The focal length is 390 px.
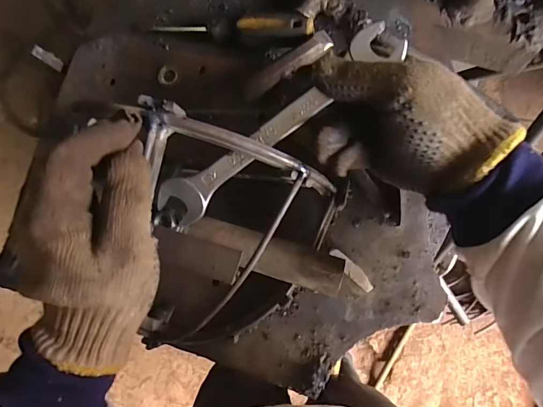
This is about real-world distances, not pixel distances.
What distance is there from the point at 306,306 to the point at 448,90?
8.54 inches

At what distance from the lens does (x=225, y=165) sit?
30.2 centimetres

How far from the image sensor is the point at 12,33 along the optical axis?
1.23 meters

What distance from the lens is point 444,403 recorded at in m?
1.08

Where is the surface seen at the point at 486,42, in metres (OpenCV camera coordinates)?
(0.220, -0.165, 0.399)

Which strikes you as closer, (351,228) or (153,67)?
(351,228)

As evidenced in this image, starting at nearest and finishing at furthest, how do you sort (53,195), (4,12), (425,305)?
(53,195) → (425,305) → (4,12)

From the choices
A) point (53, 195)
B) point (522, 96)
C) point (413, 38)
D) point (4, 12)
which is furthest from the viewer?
point (4, 12)

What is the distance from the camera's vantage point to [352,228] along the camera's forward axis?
1.187 feet

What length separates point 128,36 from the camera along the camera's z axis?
417 millimetres

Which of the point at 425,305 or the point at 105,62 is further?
the point at 105,62

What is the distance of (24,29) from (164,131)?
1.30 meters

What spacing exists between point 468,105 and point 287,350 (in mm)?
251

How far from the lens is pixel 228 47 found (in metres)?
0.39

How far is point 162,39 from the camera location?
1.371 feet

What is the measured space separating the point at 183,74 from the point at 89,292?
0.835 feet

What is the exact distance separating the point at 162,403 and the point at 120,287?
1.14 metres

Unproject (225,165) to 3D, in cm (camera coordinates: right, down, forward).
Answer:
(-3.6, -3.0, 30.2)

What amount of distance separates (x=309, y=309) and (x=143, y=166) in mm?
202

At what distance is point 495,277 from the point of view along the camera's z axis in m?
0.26

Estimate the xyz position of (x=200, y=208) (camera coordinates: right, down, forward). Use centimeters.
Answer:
(-5.6, 0.4, 30.9)

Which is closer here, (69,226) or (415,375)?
(69,226)

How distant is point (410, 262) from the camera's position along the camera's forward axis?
1.153 feet
